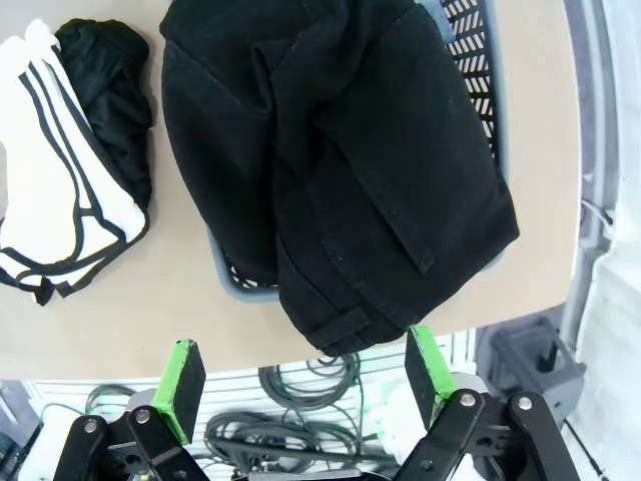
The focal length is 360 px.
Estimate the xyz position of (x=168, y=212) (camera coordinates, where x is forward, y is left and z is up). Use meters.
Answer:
(0.373, 0.165, 0.040)

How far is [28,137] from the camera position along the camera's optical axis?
275 mm

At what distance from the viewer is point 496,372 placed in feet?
5.155

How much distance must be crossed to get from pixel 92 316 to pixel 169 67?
0.386 meters

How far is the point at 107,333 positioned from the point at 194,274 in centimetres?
17.0

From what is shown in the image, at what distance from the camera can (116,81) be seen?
0.268 metres

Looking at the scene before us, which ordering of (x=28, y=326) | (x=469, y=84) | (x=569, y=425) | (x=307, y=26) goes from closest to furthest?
(x=307, y=26)
(x=469, y=84)
(x=28, y=326)
(x=569, y=425)

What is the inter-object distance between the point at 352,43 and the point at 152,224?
30.7 cm

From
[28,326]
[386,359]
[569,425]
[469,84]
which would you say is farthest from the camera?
[569,425]

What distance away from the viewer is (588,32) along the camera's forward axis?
1024 millimetres

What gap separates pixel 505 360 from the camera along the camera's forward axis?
144.6 cm

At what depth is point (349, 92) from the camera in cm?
17.6

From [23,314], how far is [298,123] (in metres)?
0.526

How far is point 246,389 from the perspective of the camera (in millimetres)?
651

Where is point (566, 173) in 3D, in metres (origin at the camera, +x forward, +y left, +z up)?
(0.370, -0.303, 0.094)

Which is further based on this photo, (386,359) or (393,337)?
(386,359)

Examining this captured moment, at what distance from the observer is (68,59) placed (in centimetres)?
24.7

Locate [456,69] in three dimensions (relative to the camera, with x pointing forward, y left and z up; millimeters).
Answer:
(182, -78, 103)

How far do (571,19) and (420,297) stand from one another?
5.217ft

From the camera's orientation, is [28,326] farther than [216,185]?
Yes

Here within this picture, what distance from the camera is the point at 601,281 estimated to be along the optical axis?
4.279 feet

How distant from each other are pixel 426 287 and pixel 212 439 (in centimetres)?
63.9

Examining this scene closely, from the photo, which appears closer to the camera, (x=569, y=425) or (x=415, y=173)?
(x=415, y=173)
